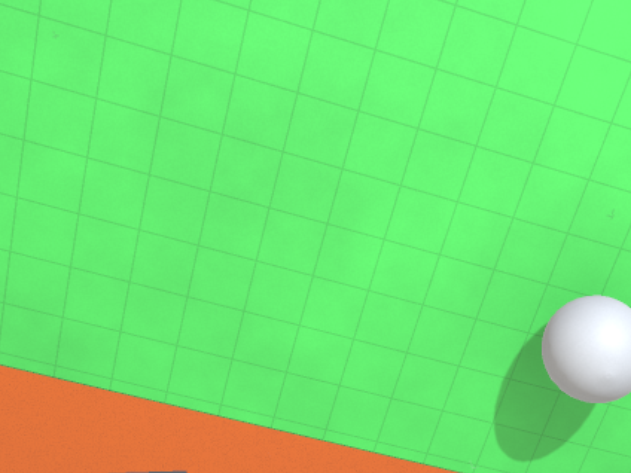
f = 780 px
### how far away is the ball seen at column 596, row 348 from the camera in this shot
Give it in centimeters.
roughly 27.0 centimeters

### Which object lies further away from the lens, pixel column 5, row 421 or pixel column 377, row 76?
pixel column 5, row 421

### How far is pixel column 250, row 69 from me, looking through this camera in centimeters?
roughly 28.8 centimeters

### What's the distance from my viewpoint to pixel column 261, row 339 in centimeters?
roughly 32.5 centimeters

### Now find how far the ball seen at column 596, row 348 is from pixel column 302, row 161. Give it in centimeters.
roughly 12.8 centimeters

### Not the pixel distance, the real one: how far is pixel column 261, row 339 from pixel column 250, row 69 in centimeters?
roughly 10.8 centimeters

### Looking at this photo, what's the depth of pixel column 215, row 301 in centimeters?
roughly 32.1 centimeters

